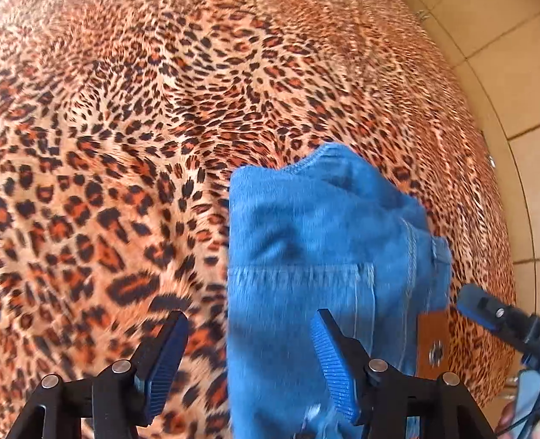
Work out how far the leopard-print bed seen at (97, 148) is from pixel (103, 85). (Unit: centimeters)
8.3 cm
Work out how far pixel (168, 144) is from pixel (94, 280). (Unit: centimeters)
13.4 cm
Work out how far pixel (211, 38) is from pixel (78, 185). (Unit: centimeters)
24.4 cm
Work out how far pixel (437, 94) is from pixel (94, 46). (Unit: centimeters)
67.5 cm
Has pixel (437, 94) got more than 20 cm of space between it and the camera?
Yep
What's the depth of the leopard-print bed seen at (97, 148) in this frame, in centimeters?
19.5 cm
